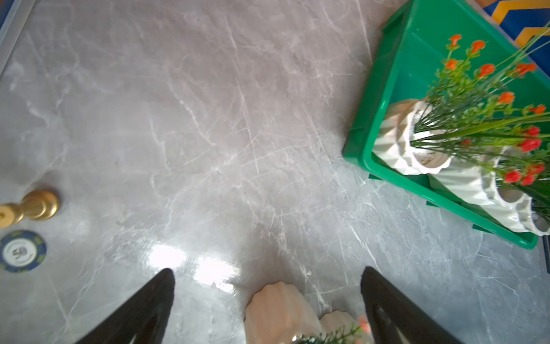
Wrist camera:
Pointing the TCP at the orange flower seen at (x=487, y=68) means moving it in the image up.
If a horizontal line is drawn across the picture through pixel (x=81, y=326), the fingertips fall above it.
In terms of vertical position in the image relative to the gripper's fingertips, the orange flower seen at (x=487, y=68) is further up.
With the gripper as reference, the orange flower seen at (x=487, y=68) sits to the right.
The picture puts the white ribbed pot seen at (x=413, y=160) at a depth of 21.6 centimeters.
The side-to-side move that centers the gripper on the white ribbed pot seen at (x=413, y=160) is 16.2 centimeters right.
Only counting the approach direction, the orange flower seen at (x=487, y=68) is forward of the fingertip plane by 10.0 centimeters.
